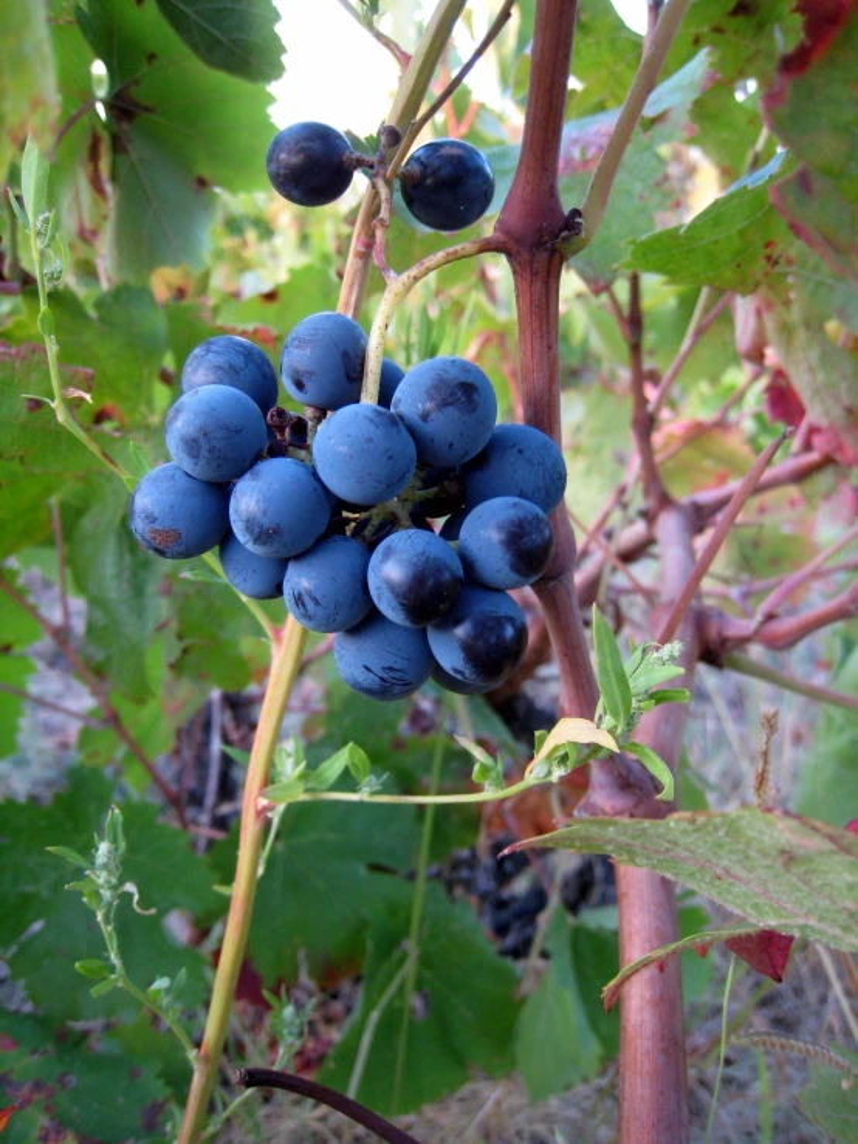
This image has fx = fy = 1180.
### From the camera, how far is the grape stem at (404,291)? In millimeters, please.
172mm

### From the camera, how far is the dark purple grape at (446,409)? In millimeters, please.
166mm

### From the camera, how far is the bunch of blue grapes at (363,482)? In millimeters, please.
161mm

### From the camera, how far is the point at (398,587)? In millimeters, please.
161mm

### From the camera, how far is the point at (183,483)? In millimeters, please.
175mm

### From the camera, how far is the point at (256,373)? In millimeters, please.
184mm

